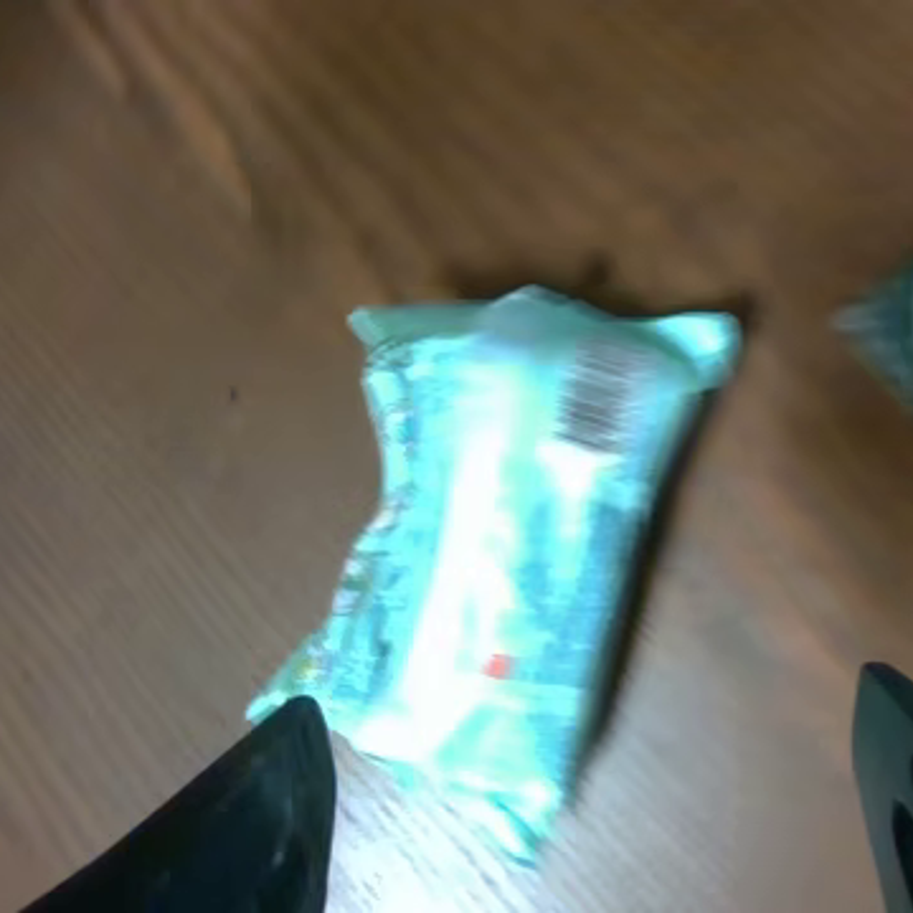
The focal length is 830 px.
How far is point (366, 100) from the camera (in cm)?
21.7
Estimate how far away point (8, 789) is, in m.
0.241
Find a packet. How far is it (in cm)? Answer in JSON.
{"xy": [533, 394], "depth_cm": 16.6}
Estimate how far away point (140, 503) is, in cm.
23.2
